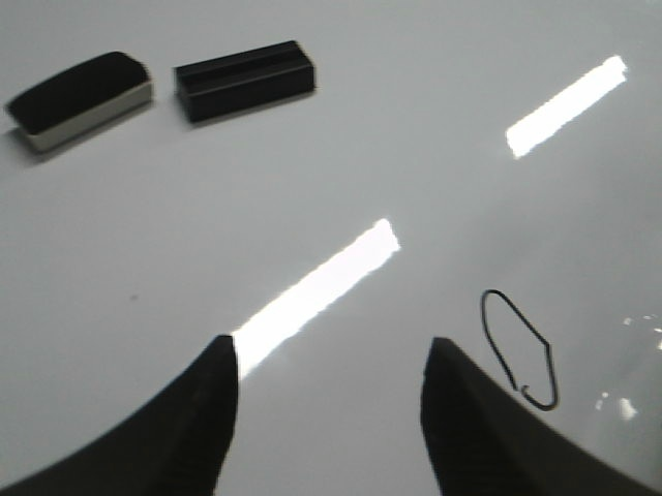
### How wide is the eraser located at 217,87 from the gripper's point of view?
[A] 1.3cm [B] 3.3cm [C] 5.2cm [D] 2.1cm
[C]

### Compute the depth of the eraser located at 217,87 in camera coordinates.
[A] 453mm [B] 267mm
[A]

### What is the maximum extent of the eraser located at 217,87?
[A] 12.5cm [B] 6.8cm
[A]

